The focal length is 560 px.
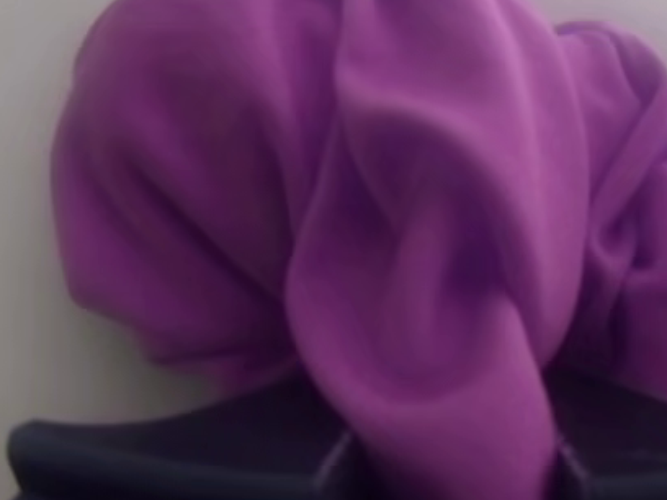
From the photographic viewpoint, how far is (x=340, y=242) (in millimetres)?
79

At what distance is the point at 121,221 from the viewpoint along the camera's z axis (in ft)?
0.314

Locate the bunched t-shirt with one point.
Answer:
(210, 149)

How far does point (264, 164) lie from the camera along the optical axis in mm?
85

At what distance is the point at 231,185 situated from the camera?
88 millimetres

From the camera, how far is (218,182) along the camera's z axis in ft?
0.290

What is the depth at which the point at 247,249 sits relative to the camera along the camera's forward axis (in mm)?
90
